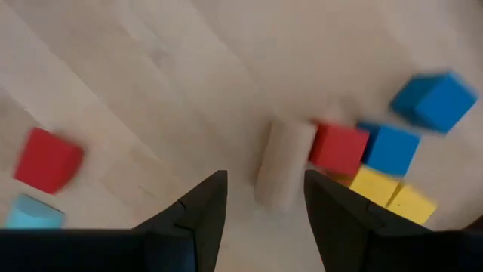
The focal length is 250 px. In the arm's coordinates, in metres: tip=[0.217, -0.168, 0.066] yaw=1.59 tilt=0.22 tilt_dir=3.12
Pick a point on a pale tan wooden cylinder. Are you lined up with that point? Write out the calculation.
Pale tan wooden cylinder: pixel (292, 132)
Going straight down, the gripper lands at: (255, 148)
Gap right in the image ≈ 0.022 m
Gap up in the image ≈ 0.016 m
Image right, in the arm's axes = (cos(yaw), sin(yaw)) = (cos(1.59), sin(1.59)) = (-0.019, 1.000)
Image up, in the arm's axes = (-sin(yaw), cos(yaw)) = (-1.000, -0.019)
Move = gap right × image right + gap up × image up = 0.022 × (-0.019, 1.000) + 0.016 × (-1.000, -0.019) = (-0.016, 0.022) m
Goal = tip + move = (0.217, -0.168) + (-0.016, 0.022) = (0.201, -0.146) m
Distance to move = √((-0.016)² + 0.022²) = 0.027 m
Lined up (within 0.02 m)? 0.027 ≥ 0.02, so no
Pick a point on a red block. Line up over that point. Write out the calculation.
Red block: pixel (50, 158)
Going straight down, the gripper lands at: (255, 148)
Gap right in the image ≈ -0.136 m
Gap up in the image ≈ -0.003 m
Image right, in the arm's axes = (cos(yaw), sin(yaw)) = (cos(1.59), sin(1.59)) = (-0.019, 1.000)
Image up, in the arm's axes = (-sin(yaw), cos(yaw)) = (-1.000, -0.019)
Move = gap right × image right + gap up × image up = -0.136 × (-0.019, 1.000) + (-0.003) × (-1.000, -0.019) = (0.006, -0.136) m
Goal = tip + move = (0.217, -0.168) + (0.006, -0.136) = (0.223, -0.304) m
Distance to move = √(0.006² + (-0.136)²) = 0.136 m
Lined up to begin with (within 0.02 m)? 0.136 ≥ 0.02, so no
